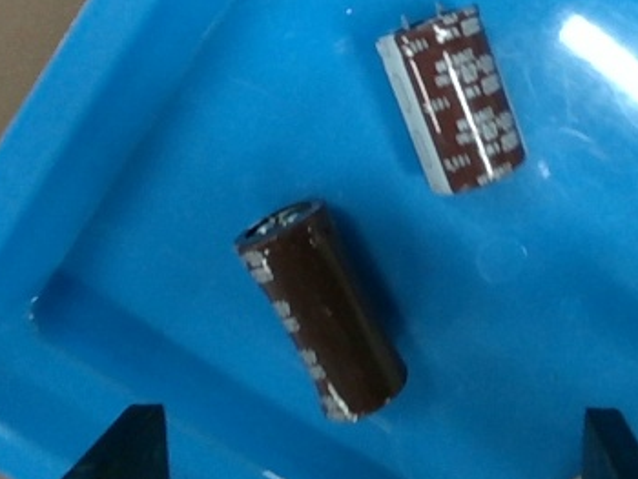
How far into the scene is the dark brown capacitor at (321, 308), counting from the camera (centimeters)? It's 20.0 centimeters away.
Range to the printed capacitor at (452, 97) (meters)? That's 0.180 meters.
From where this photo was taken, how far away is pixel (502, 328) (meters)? Close to 0.230 meters.
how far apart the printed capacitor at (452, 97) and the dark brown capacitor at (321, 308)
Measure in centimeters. They're about 6.9 centimeters apart.
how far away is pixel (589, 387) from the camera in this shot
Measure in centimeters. I'd say 23.4 centimeters.
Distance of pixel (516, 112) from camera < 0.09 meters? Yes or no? no
